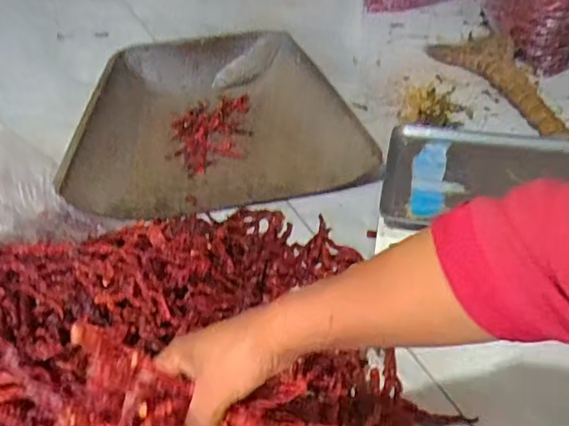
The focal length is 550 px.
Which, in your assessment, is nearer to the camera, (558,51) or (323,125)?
(323,125)

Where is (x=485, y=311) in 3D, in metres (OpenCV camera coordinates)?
(0.119, 0.059, 0.327)

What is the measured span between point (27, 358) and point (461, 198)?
0.620m

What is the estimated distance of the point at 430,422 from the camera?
2.222ft

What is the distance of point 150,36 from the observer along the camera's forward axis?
4.549 feet

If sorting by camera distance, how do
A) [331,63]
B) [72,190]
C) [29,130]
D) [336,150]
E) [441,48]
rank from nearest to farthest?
[72,190] < [336,150] < [29,130] < [331,63] < [441,48]

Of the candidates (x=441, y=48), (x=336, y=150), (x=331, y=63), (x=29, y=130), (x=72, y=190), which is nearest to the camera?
(x=72, y=190)

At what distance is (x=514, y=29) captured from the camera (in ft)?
4.385

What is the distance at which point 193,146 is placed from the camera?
3.386ft

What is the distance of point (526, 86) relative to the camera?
126.8cm

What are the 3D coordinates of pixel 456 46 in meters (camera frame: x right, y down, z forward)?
(0.446, -0.434, 1.430)

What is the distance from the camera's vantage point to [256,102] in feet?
3.730

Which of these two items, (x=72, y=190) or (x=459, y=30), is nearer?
(x=72, y=190)

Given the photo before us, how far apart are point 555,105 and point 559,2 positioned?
0.269m

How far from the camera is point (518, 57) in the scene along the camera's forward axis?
52.22 inches

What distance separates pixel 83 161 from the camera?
924 millimetres

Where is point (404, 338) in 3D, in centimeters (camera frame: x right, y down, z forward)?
(8.2, 8.6, 37.6)

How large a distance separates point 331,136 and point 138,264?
0.473 meters

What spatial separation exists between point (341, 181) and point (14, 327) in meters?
0.614

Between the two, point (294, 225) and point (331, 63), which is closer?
point (294, 225)

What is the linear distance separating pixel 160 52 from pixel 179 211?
1.153 ft

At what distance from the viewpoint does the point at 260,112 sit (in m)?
1.115
